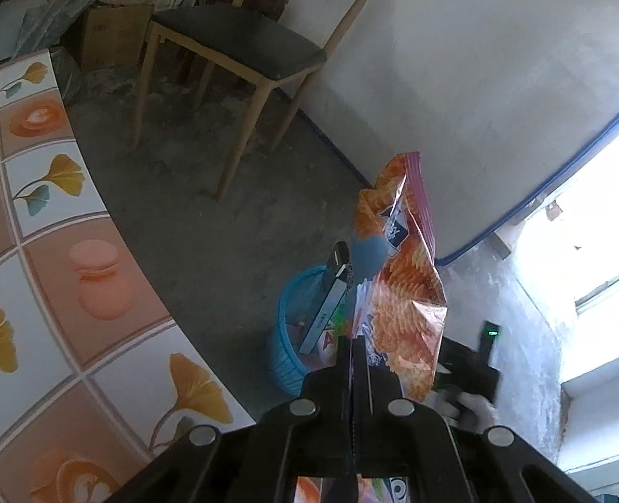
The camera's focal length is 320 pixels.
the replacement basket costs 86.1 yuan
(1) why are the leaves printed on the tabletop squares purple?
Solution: they aren't purple, the printed leaves are mostly yellow with some green ones.
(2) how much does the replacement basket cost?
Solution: 86.1 yuan
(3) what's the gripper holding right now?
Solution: a shiny snack bag
(4) How far is the blue trash basket seen at (x=285, y=348) from where the picture was taken?
Solution: approximately 491 mm
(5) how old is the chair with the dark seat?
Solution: can't tell from the photo
